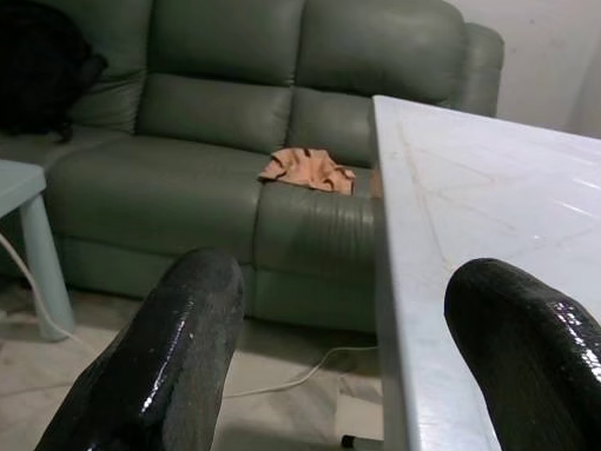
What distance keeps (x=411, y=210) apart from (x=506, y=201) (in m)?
0.128

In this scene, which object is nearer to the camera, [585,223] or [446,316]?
[446,316]

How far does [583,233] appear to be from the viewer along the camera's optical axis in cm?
42.5

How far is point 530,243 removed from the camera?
1.271ft

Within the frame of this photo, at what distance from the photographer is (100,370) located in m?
0.063

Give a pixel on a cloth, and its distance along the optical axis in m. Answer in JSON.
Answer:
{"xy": [305, 168], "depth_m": 1.272}

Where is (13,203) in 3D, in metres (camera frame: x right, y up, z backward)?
(-0.581, 0.045, -0.978)

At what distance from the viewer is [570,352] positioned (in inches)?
2.57

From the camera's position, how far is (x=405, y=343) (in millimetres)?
236

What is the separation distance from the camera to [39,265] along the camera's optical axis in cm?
113.6

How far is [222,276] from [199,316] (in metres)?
0.017

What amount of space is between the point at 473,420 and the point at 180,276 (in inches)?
6.43

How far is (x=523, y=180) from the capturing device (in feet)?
1.821

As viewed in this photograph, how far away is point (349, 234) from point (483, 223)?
73.1cm

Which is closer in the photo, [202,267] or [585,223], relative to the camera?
[202,267]

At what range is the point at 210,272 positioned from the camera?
0.088m

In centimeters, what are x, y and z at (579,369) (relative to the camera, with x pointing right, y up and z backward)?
(3.7, -1.9, -6.3)

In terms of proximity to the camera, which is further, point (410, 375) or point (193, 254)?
point (410, 375)
